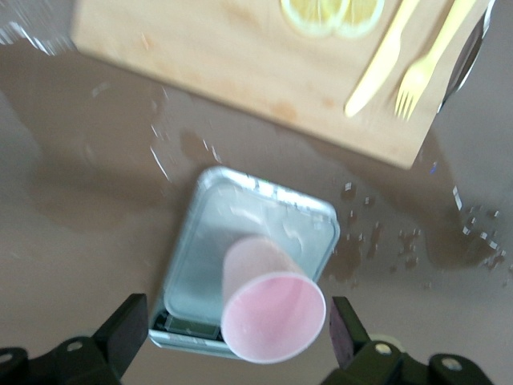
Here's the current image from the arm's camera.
Where's the cup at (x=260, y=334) relative to the claw, left or right?
Right
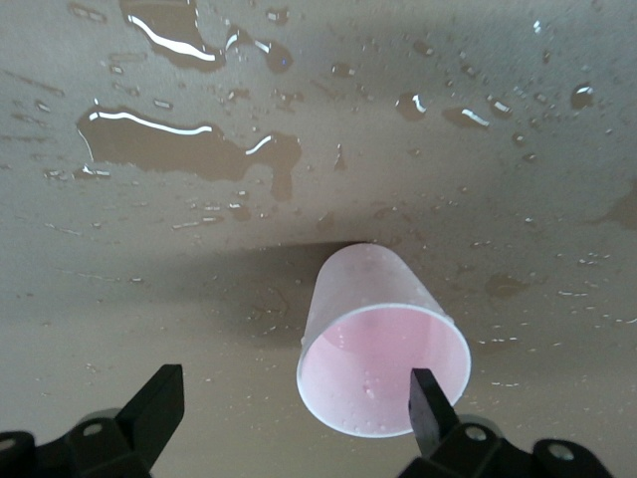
Where's the cup relative to the claw, left or right?
Right
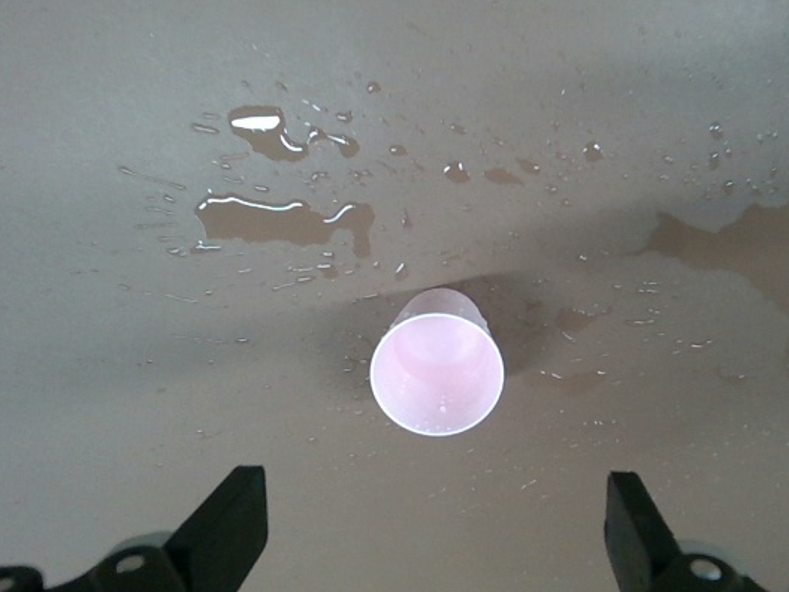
Where's the cup relative to the claw, left or right?
Left
